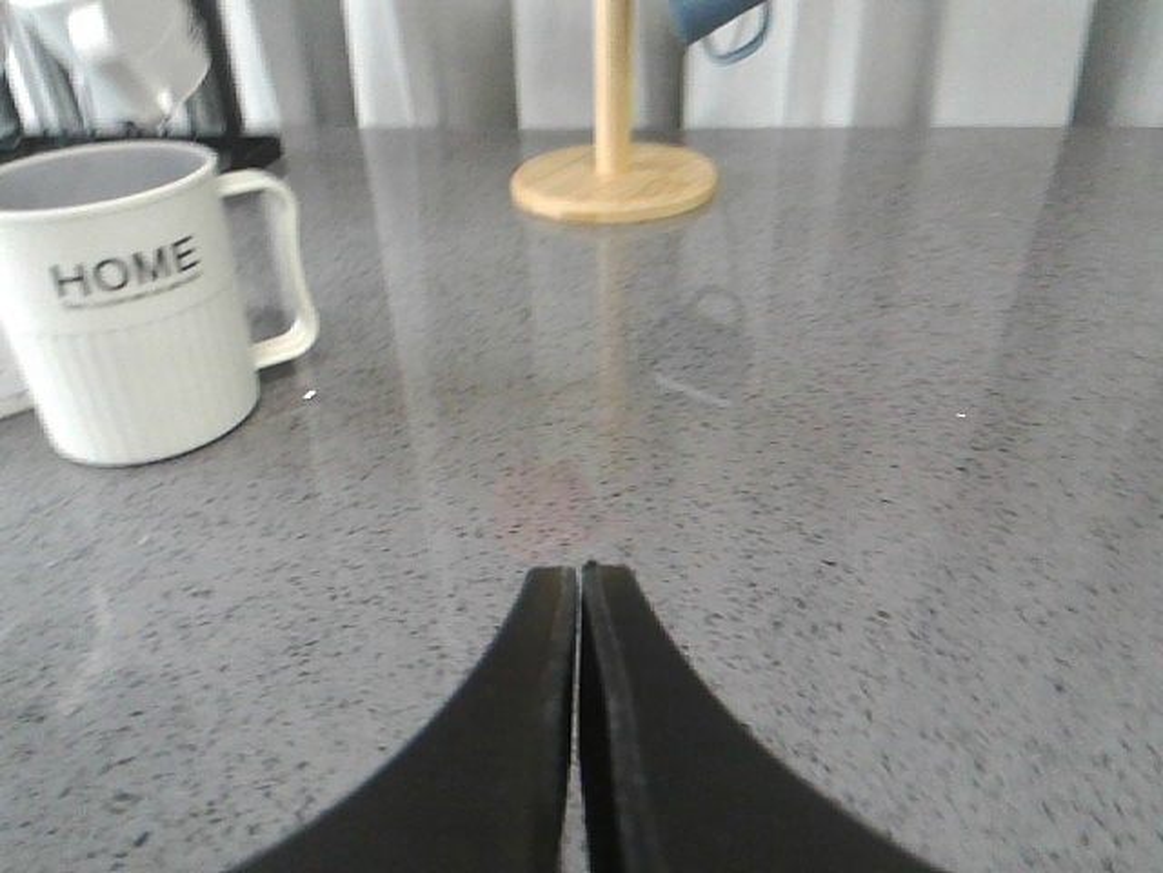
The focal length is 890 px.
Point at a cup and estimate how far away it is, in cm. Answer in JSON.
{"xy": [122, 313], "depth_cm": 29.9}
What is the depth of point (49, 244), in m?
0.282
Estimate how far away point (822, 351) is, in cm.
38.9
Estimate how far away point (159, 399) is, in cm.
31.8
